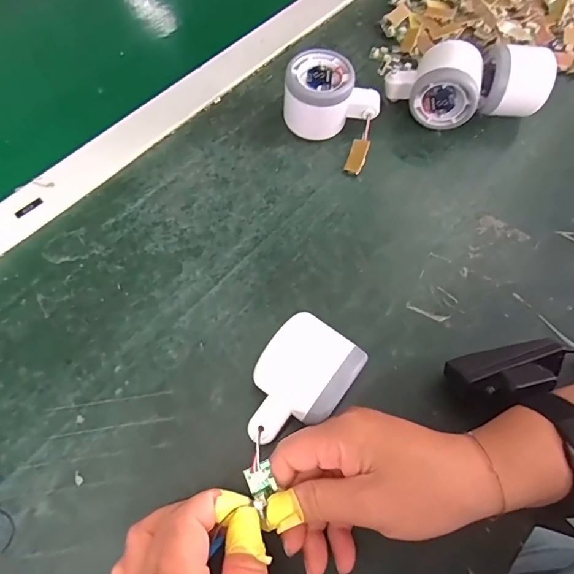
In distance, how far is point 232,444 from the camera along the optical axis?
0.286 m

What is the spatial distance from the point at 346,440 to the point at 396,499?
3.7 cm

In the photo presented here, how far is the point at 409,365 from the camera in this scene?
1.017 feet

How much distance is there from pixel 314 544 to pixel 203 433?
0.098m

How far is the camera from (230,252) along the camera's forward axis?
13.55 inches

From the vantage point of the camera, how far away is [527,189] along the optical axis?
37.9 cm

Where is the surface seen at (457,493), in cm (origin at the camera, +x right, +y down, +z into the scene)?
(8.5, 10.3, 21.2)

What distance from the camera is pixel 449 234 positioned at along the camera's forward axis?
1.181 feet

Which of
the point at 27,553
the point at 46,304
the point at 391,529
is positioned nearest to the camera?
the point at 391,529

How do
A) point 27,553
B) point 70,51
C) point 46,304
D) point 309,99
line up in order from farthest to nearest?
point 70,51, point 309,99, point 46,304, point 27,553

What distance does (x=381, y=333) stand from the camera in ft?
1.049

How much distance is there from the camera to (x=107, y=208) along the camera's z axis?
13.91 inches

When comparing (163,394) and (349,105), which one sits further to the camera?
(349,105)

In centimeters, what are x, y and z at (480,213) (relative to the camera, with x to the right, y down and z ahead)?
(16.8, -6.4, 36.9)

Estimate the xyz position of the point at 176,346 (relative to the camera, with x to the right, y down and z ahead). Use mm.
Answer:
(-81, 44, 311)

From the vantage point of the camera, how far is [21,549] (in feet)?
0.827

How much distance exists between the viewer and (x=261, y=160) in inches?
15.11

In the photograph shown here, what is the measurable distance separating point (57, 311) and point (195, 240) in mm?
116

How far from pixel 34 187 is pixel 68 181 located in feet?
0.089

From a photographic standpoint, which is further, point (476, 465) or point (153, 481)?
point (153, 481)

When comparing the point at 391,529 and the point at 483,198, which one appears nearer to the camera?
the point at 391,529

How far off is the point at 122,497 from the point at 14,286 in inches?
6.90

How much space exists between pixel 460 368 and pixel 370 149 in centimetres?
21.1
